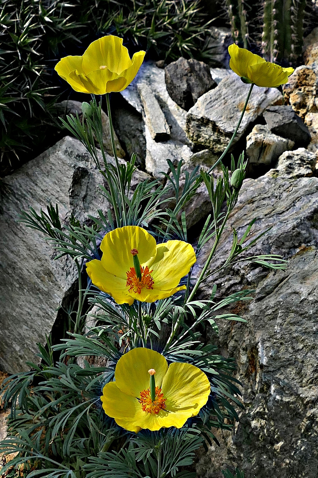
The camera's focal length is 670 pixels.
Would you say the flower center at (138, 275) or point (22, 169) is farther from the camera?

point (22, 169)

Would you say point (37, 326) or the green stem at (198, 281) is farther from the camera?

point (37, 326)

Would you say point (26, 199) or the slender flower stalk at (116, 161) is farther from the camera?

point (26, 199)

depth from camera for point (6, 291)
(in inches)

28.0 in

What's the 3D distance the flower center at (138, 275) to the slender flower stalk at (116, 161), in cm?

10.1 cm

